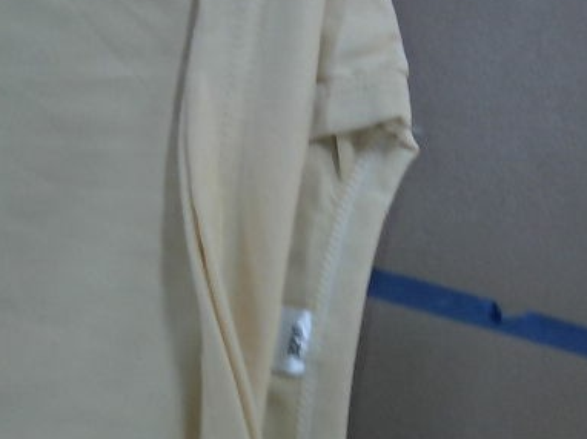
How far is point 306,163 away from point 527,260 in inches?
3.23

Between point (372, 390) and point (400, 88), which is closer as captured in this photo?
point (372, 390)

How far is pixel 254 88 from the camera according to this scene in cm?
24.3

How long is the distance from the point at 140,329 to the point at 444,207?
4.31 inches

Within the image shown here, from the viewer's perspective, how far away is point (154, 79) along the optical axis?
24.3cm

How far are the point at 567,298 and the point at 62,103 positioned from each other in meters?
0.182

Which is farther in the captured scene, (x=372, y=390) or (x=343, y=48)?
(x=343, y=48)

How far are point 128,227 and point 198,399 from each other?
0.196ft

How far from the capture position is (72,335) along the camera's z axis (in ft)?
0.718

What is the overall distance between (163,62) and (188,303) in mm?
83

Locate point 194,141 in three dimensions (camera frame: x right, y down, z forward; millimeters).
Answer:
(-32, -25, 232)

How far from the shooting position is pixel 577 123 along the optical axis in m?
0.257

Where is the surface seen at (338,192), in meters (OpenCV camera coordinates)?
(0.015, -0.009, 0.239)

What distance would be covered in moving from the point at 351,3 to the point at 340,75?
2.8cm

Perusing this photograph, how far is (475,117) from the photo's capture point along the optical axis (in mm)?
254

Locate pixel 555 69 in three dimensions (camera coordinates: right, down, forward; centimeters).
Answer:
(9.4, -5.4, 26.2)

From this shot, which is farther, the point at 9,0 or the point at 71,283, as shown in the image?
the point at 9,0

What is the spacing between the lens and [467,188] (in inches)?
9.73

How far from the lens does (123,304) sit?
0.733 feet

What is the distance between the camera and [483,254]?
241mm

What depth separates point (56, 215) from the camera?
22.9 cm
